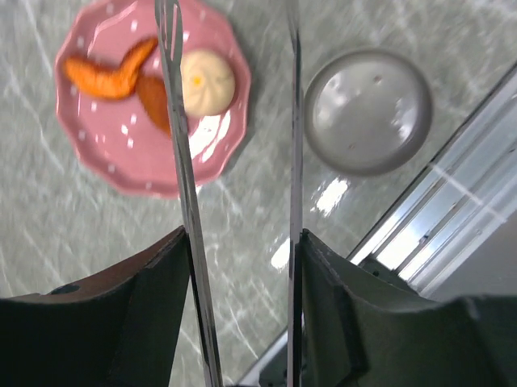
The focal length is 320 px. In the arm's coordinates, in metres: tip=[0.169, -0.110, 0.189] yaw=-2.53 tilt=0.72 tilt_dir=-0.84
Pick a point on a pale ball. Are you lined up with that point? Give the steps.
Pale ball: pixel (208, 81)
Going straight down, the gripper lands at: (271, 184)
Error right in the picture ≈ -0.052 m
Error up in the picture ≈ 0.094 m
Picture right, in the arm's axes = (cos(yaw), sin(yaw)) = (cos(-2.53), sin(-2.53)) = (-0.819, -0.574)
Picture up, in the arm's axes = (-sin(yaw), cos(yaw)) = (0.574, -0.819)
Move = error right × picture right + error up × picture up = -0.052 × (-0.819, -0.574) + 0.094 × (0.574, -0.819) = (0.097, -0.047) m
New position = tip + move = (0.169, -0.110) + (0.097, -0.047) = (0.266, -0.157) m
Distance to move = √(0.097² + (-0.047)²) = 0.108 m
Lined up (within 0.02 m)? 0.108 ≥ 0.02, so no
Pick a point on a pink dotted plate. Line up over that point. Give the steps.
Pink dotted plate: pixel (106, 154)
Going straight down, the gripper lands at: (271, 184)
Error right in the picture ≈ -0.172 m
Error up in the picture ≈ 0.028 m
Picture right, in the arm's axes = (cos(yaw), sin(yaw)) = (cos(-2.53), sin(-2.53)) = (-0.819, -0.574)
Picture up, in the arm's axes = (-sin(yaw), cos(yaw)) = (0.574, -0.819)
Move = error right × picture right + error up × picture up = -0.172 × (-0.819, -0.574) + 0.028 × (0.574, -0.819) = (0.157, 0.076) m
New position = tip + move = (0.169, -0.110) + (0.157, 0.076) = (0.326, -0.034) m
Distance to move = √(0.157² + 0.076²) = 0.174 m
Lined up before moving (within 0.02 m)? 0.174 ≥ 0.02, so no
